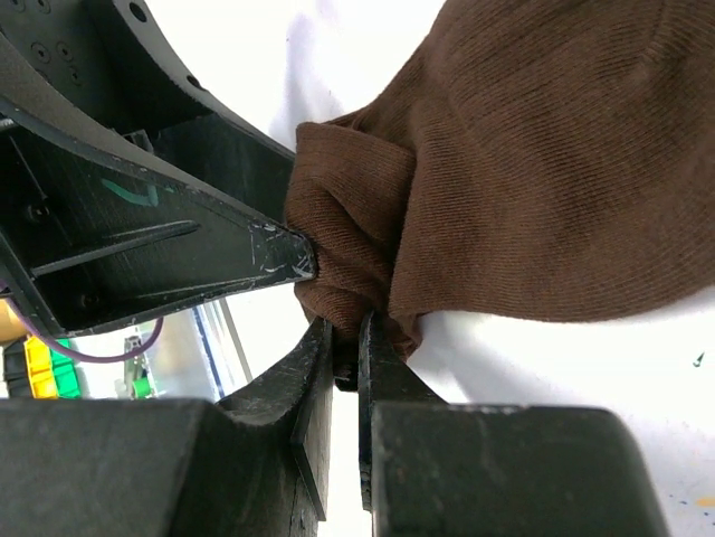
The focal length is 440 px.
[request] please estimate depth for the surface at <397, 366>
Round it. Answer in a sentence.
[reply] The camera depth at the surface at <397, 366> is 9 cm.
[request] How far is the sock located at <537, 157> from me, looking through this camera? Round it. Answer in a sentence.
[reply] In this image, the depth of the sock located at <537, 157> is roughly 10 cm.
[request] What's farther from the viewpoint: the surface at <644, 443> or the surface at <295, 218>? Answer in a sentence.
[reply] As for the surface at <644, 443> and the surface at <295, 218>, the farther away is the surface at <295, 218>.
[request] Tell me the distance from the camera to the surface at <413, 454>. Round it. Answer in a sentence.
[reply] The distance from the camera to the surface at <413, 454> is 3 cm.
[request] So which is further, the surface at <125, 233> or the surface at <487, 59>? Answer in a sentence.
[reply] Comparing the surface at <125, 233> with the surface at <487, 59>, the object at greater depth is the surface at <125, 233>.
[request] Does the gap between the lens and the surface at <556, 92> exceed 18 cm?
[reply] nope
